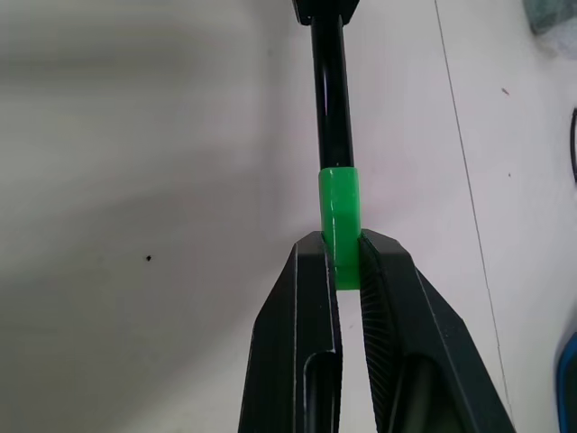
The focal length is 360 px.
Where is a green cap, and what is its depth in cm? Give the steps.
Location: (340, 212)
Edge pixels: (338, 167), (343, 289)
Size in pixels = sqrt((343 - 338)^2 + (289 - 167)^2) = 122 px
Physical size: about 3.3 cm
Depth = focal length * physical size / size in pixels = 360 * 3.3 / 122 = 9.7 cm
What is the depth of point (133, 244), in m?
0.118
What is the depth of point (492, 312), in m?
0.268
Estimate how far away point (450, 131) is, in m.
0.247
